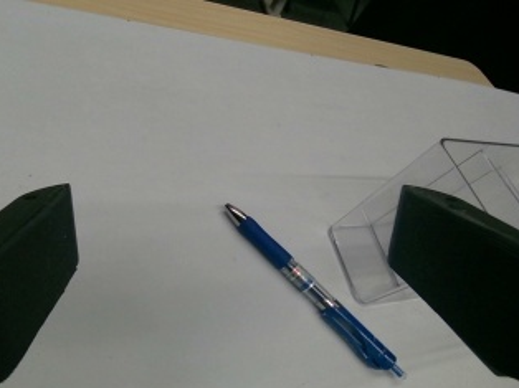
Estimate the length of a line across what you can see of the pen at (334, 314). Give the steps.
Actual size: about 15.2 cm
Edge pixels: (225, 205), (397, 377)
Size in the image = sqrt((397 - 225)^2 + (377 - 205)^2) = 243 px
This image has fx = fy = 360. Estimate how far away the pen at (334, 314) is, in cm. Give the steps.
Depth = focal length * actual size / size in the image = 360 * 15.2 / 243 = 22.5 cm
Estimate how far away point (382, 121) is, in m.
0.368
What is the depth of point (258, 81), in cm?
33.5
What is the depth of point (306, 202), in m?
0.274
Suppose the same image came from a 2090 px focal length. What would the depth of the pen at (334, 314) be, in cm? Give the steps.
Depth = focal length * actual size / size in the image = 2090 * 15.2 / 243 = 130.7 cm
